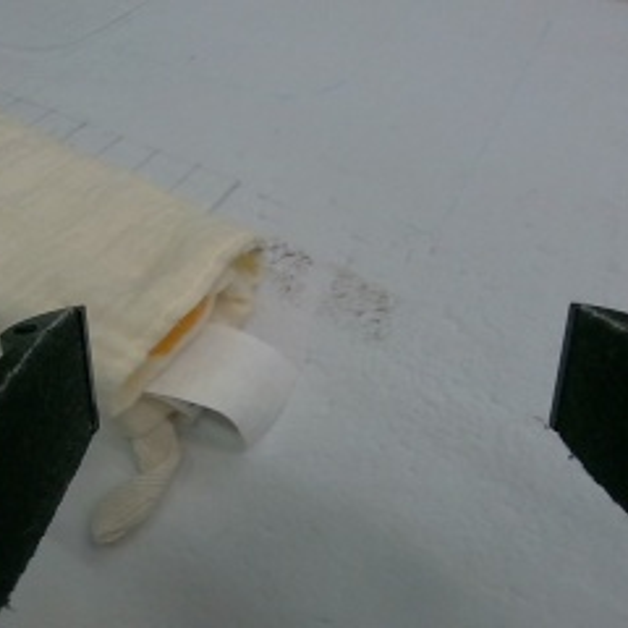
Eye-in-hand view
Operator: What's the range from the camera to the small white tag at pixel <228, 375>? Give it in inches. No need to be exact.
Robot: 6 inches
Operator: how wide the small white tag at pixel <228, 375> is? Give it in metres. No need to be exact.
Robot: 0.03 metres
